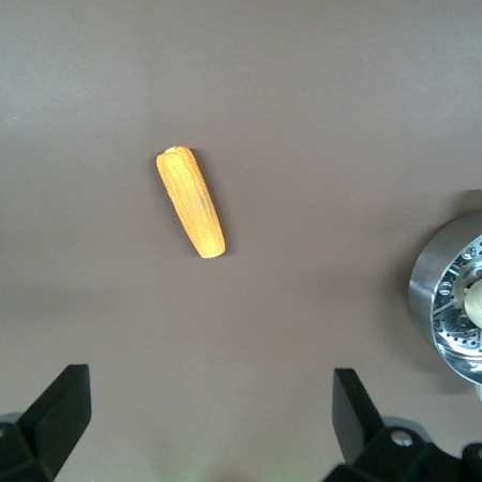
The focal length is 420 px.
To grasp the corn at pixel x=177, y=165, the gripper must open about 4.8 centimeters.
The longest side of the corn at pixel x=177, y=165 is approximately 15.3 centimeters.
